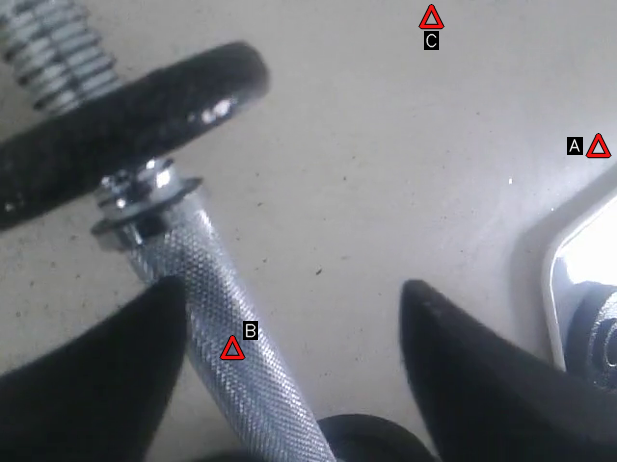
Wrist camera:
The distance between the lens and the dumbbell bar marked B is 135 millimeters.
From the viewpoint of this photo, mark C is 264 millimeters away.
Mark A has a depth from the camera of 362 millimeters.
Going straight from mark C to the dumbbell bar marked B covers 214 millimeters.
